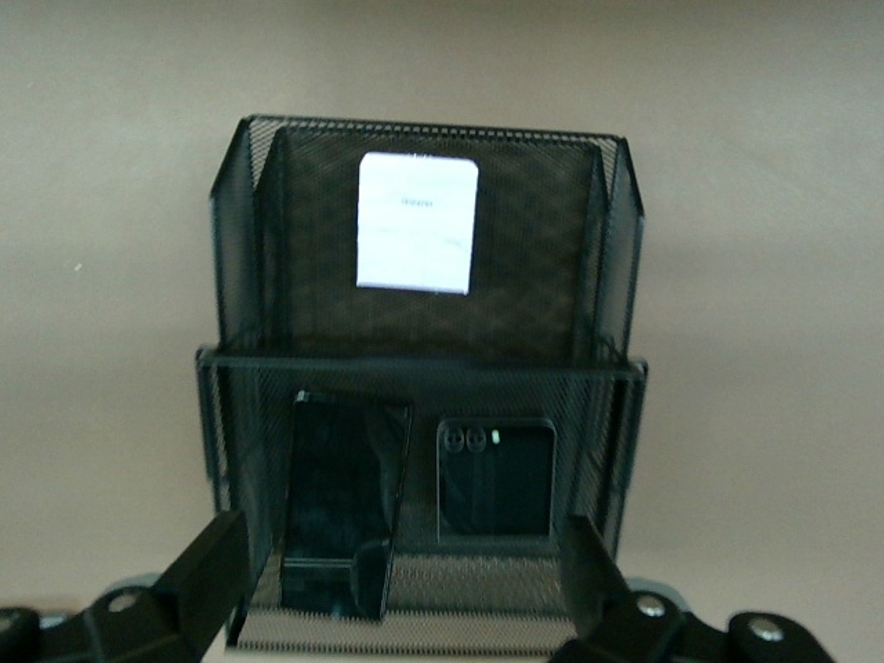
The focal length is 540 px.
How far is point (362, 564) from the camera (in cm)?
33.9
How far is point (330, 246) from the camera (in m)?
0.43
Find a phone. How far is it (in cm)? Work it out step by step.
Location: (351, 441)
Edges: (287, 498), (398, 513)
Size in pixels = √((398 - 287)² + (513 - 498)²) = 112 px
Actual size ≈ 6.9 cm
Distance from the camera = focal length × actual size / size in pixels = 540 × 6.9 / 112 = 33.3 cm
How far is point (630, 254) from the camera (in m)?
0.31
